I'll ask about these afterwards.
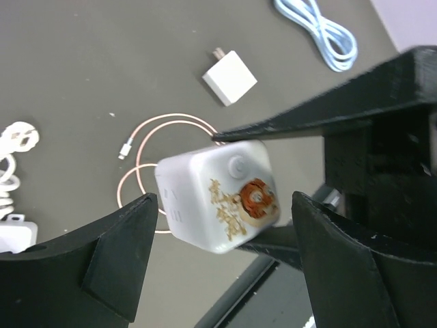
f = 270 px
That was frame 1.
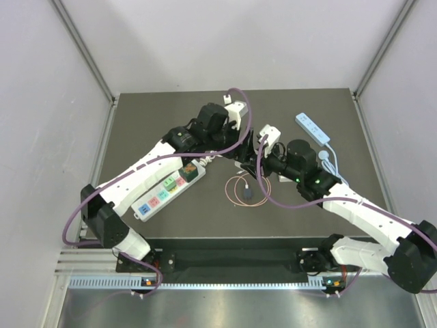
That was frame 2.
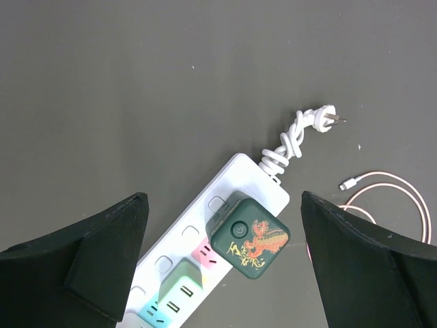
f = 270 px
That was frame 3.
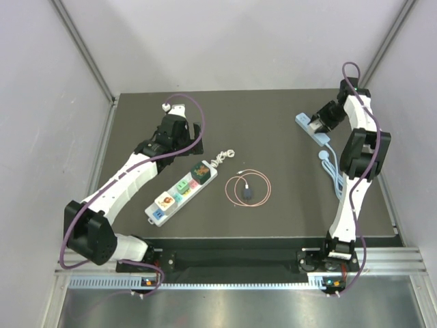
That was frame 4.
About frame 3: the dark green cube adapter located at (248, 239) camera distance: 23 cm
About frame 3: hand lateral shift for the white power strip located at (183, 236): left 4 cm
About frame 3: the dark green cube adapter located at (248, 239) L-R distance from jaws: right 2 cm
